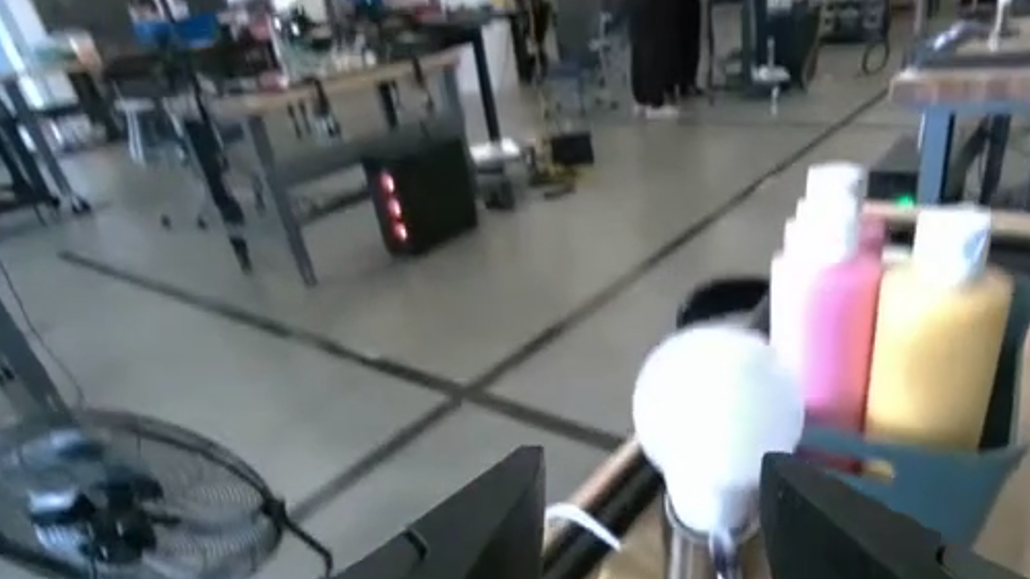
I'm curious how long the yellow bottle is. about 4.0 inches
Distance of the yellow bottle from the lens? about 10.4 inches
